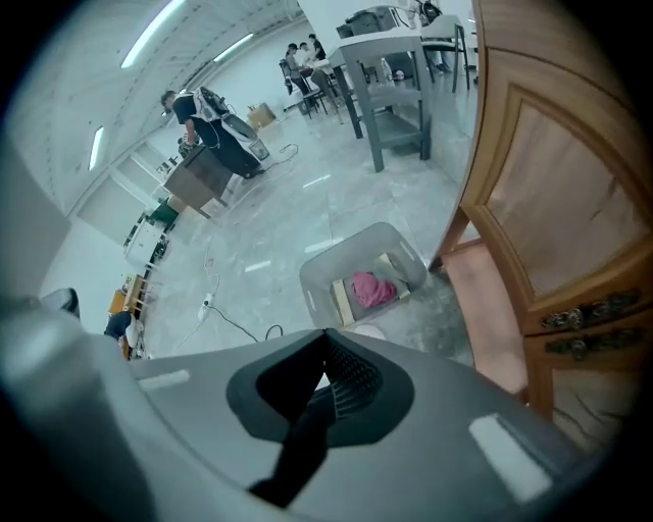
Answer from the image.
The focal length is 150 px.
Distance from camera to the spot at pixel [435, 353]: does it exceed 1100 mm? no
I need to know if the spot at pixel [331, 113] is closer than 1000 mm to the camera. no
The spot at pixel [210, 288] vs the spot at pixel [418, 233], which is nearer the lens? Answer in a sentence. The spot at pixel [418, 233] is closer.
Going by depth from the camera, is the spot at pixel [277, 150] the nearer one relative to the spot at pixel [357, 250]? no
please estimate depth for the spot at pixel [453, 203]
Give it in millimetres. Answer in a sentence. The spot at pixel [453, 203] sits about 664 mm away.
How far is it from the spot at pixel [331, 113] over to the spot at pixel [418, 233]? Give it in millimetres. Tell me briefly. About 2687 mm, straight-line.
